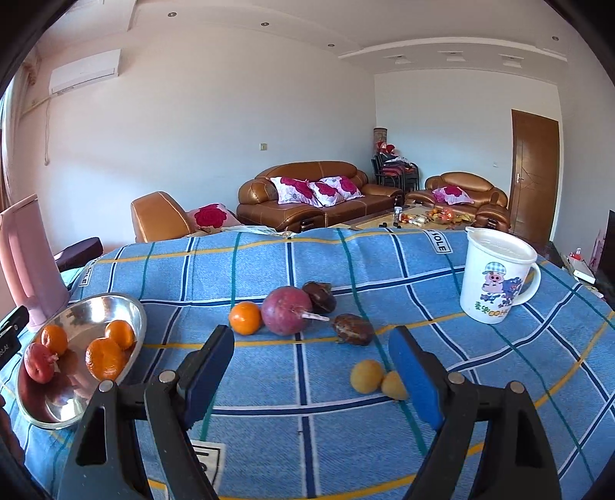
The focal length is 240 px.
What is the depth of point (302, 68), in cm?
252.4
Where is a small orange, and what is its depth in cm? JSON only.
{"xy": [244, 316], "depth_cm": 23.6}
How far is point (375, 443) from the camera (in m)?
0.13
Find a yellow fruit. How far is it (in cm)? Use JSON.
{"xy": [366, 375], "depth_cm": 16.9}
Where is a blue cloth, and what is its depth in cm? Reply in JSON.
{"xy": [293, 427], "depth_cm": 14.6}
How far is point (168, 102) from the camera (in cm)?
166.3
